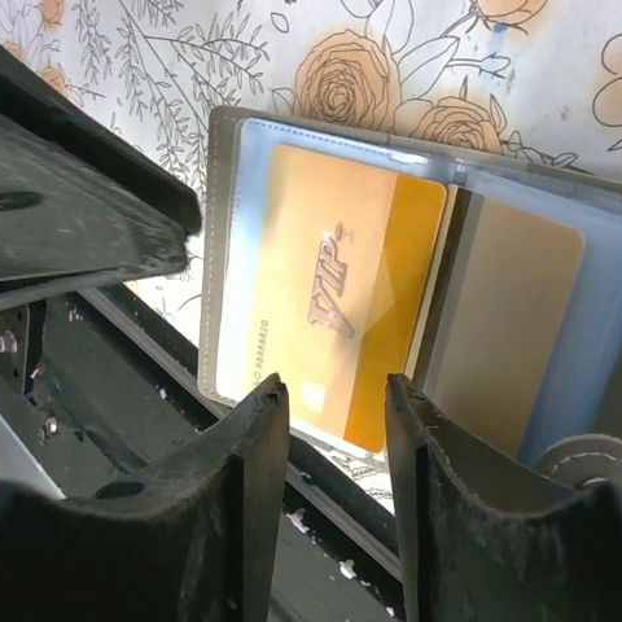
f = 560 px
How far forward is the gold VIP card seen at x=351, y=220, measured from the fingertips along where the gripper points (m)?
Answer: 0.040 metres
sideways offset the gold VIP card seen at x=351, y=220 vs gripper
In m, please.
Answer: right 0.004 metres
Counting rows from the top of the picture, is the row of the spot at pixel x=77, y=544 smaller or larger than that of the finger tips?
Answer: larger
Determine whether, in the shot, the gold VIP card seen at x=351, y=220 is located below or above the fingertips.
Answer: above
